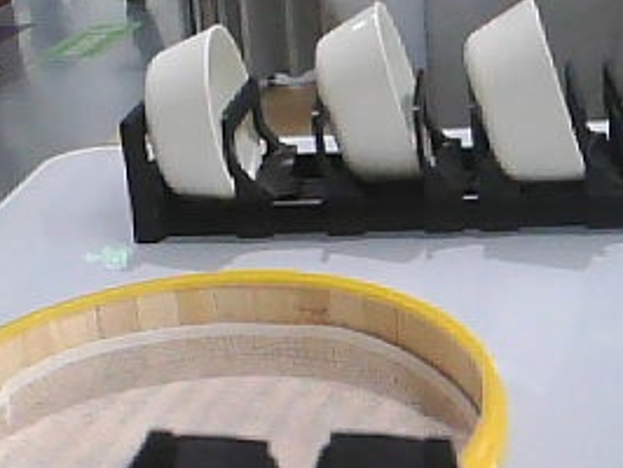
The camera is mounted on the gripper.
- Along the viewing direction, how far away is the spot at pixel column 57, row 312?
- ~483 mm
- Along the viewing direction, how far away is the spot at pixel column 270, row 157?
- ~784 mm
- Along the viewing direction, how far away is the spot at pixel column 523, row 253?
- ~668 mm
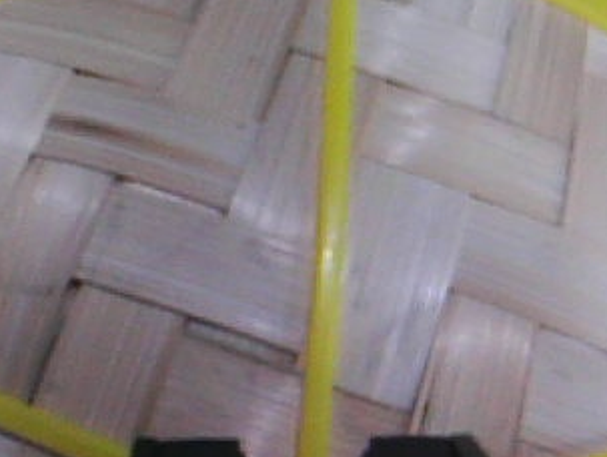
- Along the viewing direction, how far away is the spot at pixel column 223, row 51?
- ~155 mm
- Along the viewing direction, how far away is the spot at pixel column 517, row 31?
- ~164 mm
- Along the viewing direction, how far away is the spot at pixel column 371, row 347?
- ~137 mm
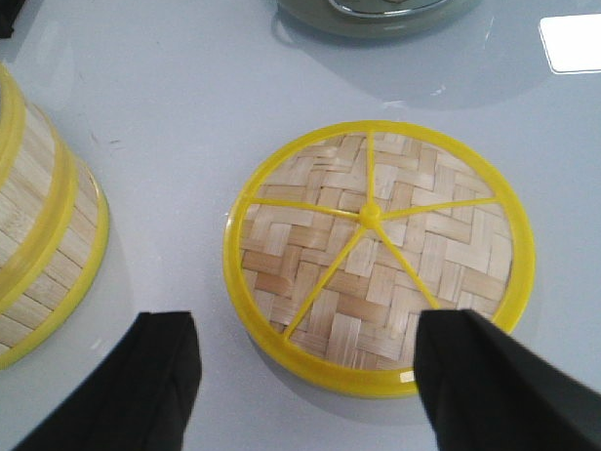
- Along the viewing direction, how far away is the spot at pixel column 466, row 364?
- ~88 mm
- Along the viewing direction, how far away is the spot at pixel column 207, row 360?
- ~342 mm
- Along the viewing direction, how far away is the spot at pixel column 316, row 122?
- ~438 mm
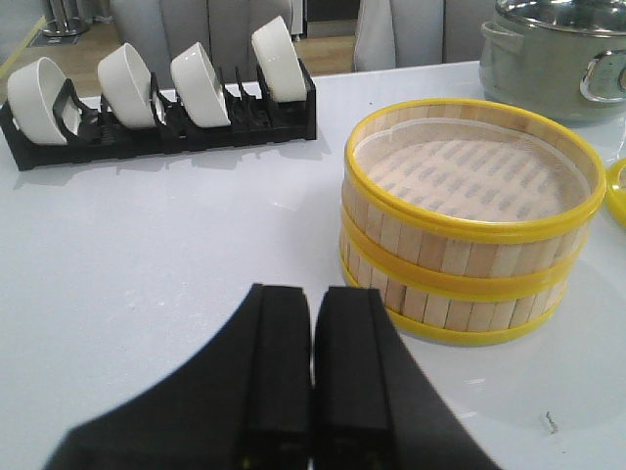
- Along the viewing direction, how far away is the spot at pixel column 561, row 77?
- ~679 mm
- Along the viewing direction, how far away is the spot at pixel column 411, row 388?
- ~80 mm
- Along the viewing direction, how far away is the spot at pixel column 610, row 245?
- ~516 mm
